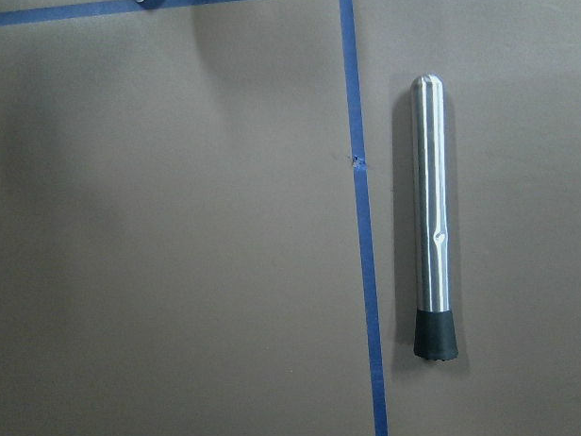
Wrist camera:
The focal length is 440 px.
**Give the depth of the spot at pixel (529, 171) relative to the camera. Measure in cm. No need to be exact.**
Its depth is about 34 cm.

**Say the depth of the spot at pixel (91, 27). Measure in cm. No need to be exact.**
That's 33 cm.

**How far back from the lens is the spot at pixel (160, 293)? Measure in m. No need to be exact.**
Estimated at 0.34 m.

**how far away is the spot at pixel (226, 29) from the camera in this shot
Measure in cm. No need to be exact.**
Looks like 33 cm.

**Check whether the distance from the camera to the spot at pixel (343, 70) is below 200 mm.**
No

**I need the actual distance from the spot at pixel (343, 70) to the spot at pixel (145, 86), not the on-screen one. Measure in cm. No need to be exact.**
Roughly 15 cm.

